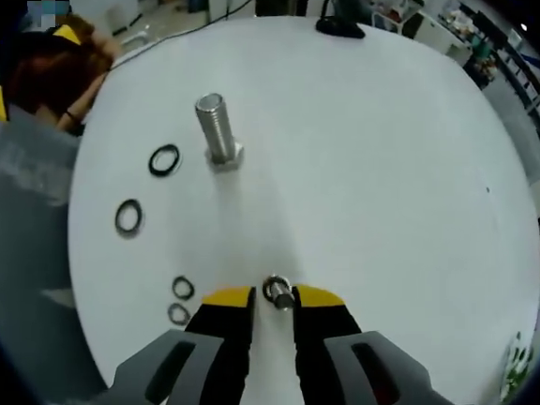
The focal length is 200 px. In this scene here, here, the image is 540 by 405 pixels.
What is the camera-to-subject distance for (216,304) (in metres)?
0.08

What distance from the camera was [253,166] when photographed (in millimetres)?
167

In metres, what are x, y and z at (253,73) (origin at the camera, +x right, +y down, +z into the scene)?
(-0.020, -0.160, 0.210)

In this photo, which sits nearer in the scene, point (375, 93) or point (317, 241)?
point (317, 241)

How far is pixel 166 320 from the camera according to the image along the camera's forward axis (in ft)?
0.40

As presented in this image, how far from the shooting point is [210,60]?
0.728 feet

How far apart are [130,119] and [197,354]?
25.3cm

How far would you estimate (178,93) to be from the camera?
0.20m

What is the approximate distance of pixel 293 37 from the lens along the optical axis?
0.831ft

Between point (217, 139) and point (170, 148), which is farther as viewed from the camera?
point (170, 148)

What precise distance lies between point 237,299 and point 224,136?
4.10 inches

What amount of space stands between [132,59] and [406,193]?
489 millimetres

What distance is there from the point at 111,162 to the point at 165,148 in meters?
0.07

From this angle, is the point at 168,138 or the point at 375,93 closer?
the point at 168,138

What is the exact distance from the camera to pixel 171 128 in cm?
18.0

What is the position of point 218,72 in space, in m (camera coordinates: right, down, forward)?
(-0.065, -0.167, 0.211)

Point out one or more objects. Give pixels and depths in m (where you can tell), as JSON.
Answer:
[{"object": "small bolt", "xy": [279, 292]}, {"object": "large bolt", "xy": [217, 133], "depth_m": 0.126}]

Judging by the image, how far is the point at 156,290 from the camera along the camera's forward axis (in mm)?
131
